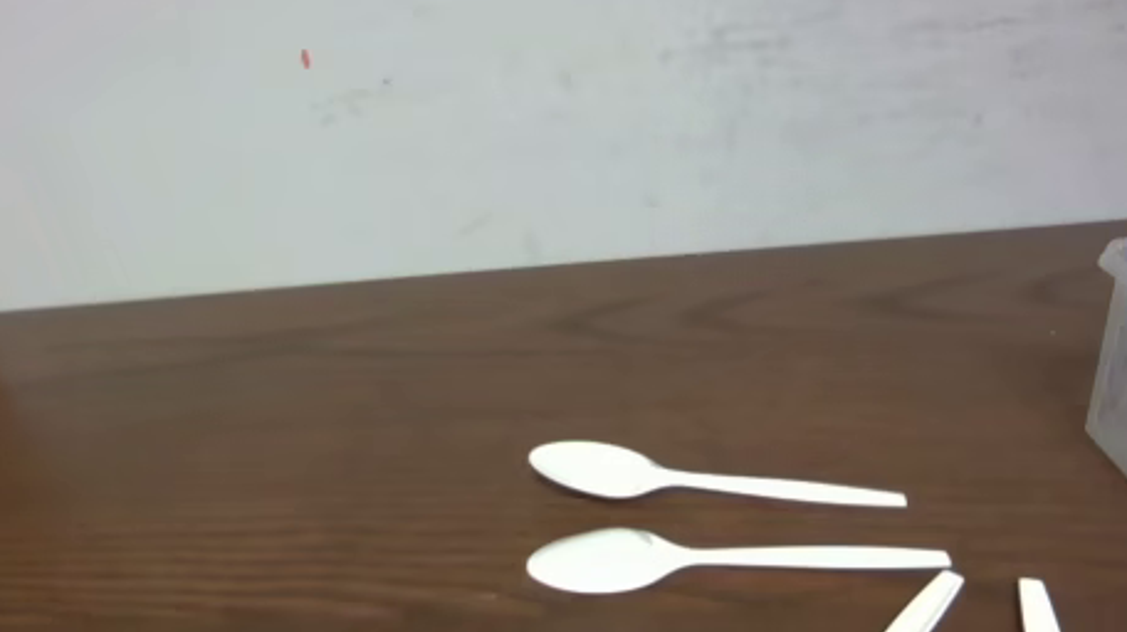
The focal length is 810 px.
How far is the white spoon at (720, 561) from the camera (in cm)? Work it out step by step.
Actual span ≈ 17.0 cm
Endpoints: (527, 561), (950, 561)
Span in pixels = 950 − 527 = 423 px
Distance from the camera = focal length × actual span ÷ span in pixels = 810 × 17.0 ÷ 423 = 32.6 cm
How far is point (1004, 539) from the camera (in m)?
0.325
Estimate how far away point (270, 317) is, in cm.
59.4
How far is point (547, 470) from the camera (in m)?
0.387
